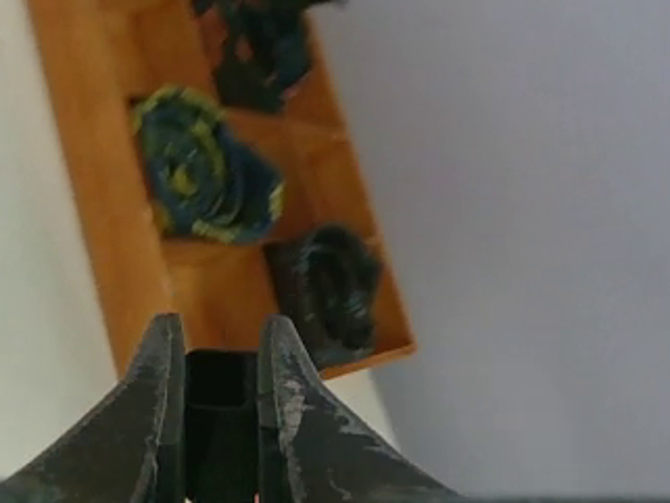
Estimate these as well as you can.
- When you look at this photo, can you tell me which of the two, pixel column 583, row 297 or pixel column 63, row 226, is positioned farther away from the camera that took it? Reply in plain English.
- Pixel column 583, row 297 sits farther back.
- When you look at this photo, can you tell me which of the two, pixel column 168, row 291 or pixel column 397, row 172, is positioned farther away from the camera that took it? Reply in plain English.
- Pixel column 397, row 172 sits farther back.
- How far does the camera sit from pixel column 560, row 257? Reply in plain English.
- 25 inches or so.
- Depth to pixel column 393, row 134, please. Reply in plain English.
- It's 27 inches away.
- what depth is pixel column 391, row 389 at
Reply in plain English.
- 28 inches.
- how far is it pixel column 63, row 226 to pixel column 391, row 389
Reply in plain English.
- About 15 inches apart.
